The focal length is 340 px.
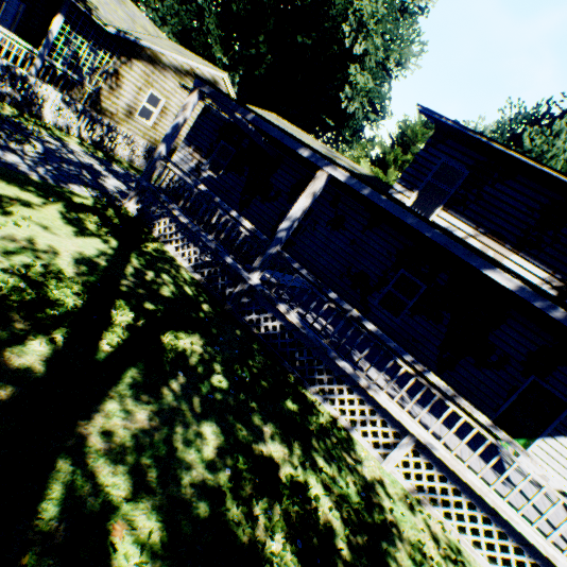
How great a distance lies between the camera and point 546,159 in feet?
67.8

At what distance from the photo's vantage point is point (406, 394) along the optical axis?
27.9ft

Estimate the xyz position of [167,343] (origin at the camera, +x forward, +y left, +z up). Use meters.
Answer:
(5.84, 1.98, -1.02)

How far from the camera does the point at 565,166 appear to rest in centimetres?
1969

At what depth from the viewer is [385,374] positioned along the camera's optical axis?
897cm

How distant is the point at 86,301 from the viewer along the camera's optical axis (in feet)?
17.9

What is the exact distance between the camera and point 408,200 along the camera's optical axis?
1186 cm

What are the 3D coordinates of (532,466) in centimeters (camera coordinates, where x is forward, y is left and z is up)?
(978, -722, -530)

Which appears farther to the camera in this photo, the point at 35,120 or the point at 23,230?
the point at 35,120

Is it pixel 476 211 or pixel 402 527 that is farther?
pixel 476 211

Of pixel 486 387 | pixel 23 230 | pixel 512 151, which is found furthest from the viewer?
pixel 486 387

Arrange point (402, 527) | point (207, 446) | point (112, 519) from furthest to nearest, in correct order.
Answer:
point (402, 527)
point (207, 446)
point (112, 519)

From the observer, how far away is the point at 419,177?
463 inches

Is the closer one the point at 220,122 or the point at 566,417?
the point at 566,417

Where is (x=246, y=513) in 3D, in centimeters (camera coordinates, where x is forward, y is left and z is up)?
(393, 42, -263)

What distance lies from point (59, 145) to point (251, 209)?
282 inches

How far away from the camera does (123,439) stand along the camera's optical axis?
3817mm

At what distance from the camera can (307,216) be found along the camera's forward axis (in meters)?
13.8

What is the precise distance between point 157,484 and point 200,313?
4315 mm

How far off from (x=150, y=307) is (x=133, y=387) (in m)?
2.26

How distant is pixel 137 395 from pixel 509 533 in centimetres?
673

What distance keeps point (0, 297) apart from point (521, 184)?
42.7ft

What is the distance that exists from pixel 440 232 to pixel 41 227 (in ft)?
25.4
